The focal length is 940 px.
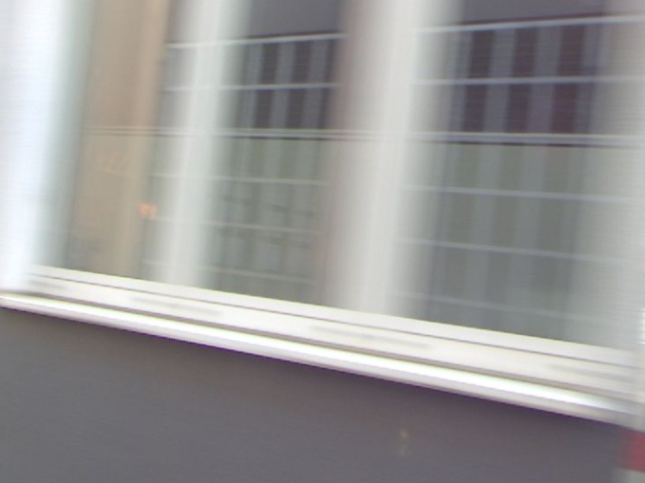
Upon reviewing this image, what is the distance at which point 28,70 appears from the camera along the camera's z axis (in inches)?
170

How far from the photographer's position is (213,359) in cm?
344

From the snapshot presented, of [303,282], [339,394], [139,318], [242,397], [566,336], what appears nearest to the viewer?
[566,336]

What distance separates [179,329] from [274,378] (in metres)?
0.62

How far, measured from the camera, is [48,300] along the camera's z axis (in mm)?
4251

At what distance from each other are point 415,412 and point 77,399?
1.59 m

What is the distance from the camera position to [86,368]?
12.5 ft

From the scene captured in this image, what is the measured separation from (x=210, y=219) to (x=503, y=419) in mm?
1528

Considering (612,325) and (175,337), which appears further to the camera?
(175,337)

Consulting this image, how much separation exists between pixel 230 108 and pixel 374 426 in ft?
4.73

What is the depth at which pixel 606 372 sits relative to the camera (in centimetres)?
266

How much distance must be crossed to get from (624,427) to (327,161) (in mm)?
5567

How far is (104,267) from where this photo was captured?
4144mm

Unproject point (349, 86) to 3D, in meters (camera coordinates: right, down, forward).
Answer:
(0.24, -1.23, 7.95)

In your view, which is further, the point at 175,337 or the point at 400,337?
the point at 175,337

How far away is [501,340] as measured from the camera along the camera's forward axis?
2889 millimetres

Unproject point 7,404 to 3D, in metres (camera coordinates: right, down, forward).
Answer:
(-1.32, 0.67, 4.10)

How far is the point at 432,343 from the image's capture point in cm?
304

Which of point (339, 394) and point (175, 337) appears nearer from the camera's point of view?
point (339, 394)

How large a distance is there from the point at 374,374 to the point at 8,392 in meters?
1.88

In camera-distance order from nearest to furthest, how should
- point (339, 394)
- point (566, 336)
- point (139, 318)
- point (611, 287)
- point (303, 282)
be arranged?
point (611, 287) < point (566, 336) < point (339, 394) < point (139, 318) < point (303, 282)

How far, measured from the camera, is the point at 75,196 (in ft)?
14.6

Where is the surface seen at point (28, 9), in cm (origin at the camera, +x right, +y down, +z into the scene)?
(-125, -95, 432)
